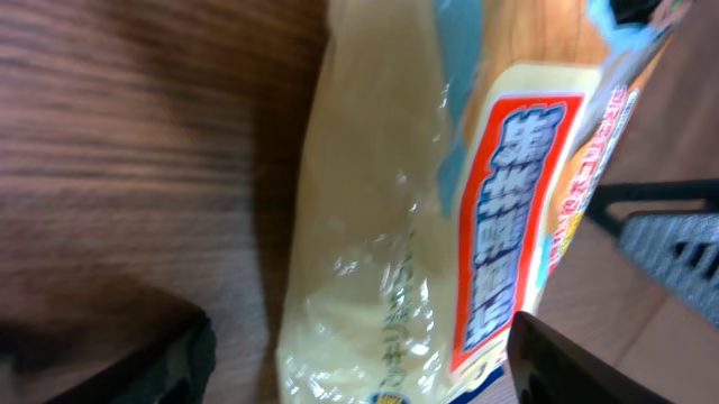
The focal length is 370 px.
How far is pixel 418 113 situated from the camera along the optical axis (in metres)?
0.079

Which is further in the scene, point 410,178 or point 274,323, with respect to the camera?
point 274,323

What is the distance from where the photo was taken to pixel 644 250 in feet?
0.427

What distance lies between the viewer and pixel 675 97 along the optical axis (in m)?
0.218

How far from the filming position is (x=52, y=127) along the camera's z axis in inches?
2.38

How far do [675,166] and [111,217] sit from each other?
1.220ft

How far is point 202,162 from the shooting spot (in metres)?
0.077

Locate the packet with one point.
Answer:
(406, 225)

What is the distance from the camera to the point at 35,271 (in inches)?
2.71

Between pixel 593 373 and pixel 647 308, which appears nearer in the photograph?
pixel 593 373

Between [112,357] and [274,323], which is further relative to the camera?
[274,323]

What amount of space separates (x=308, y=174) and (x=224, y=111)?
0.022 meters

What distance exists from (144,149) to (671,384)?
3.043 feet

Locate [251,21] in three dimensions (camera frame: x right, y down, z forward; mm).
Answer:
(-21, -35, 70)

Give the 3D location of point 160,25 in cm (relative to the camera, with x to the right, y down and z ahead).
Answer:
(-3.5, -3.1, 6.3)

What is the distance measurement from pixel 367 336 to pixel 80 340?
6.7 cm

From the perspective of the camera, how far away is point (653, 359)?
0.680 metres

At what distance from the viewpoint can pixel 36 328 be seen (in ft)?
0.241
